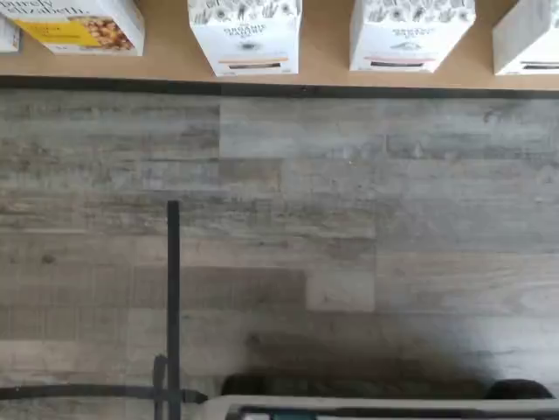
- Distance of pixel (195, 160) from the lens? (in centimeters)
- 83.2 centimeters.
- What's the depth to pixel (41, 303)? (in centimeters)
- I'd estimate 83.1 centimeters.
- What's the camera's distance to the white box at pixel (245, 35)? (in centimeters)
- 61.4 centimeters, roughly.
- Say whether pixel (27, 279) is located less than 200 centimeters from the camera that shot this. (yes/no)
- Yes
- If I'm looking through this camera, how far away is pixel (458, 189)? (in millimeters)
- Approximately 817 millimeters.
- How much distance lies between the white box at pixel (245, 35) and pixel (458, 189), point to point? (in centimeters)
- About 40.8 centimeters, straight-line.
